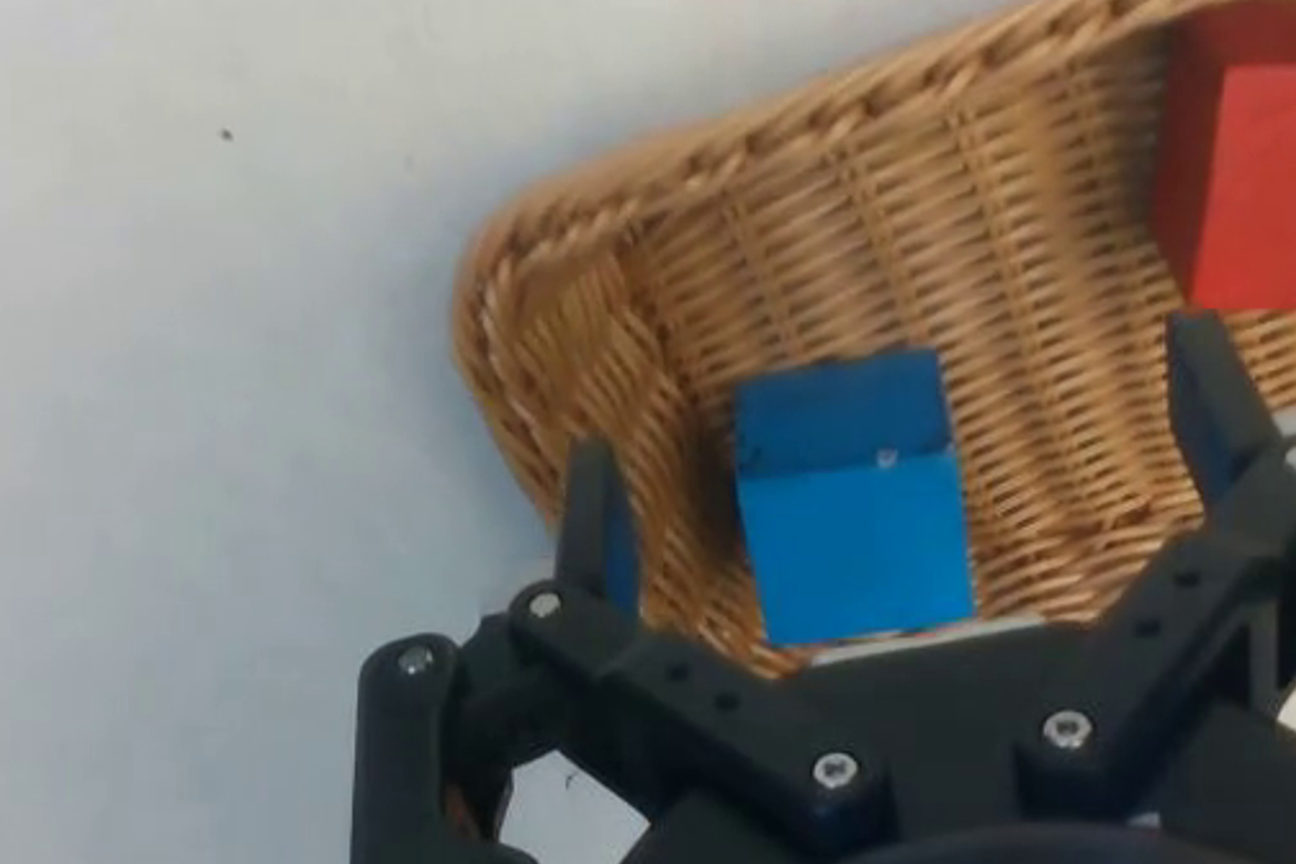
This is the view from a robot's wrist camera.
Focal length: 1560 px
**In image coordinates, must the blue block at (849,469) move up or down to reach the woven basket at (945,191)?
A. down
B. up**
B.

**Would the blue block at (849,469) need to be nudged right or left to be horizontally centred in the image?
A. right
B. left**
B.

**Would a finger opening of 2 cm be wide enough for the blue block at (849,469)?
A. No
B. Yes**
A.

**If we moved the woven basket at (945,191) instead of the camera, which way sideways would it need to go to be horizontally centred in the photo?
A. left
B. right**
A.

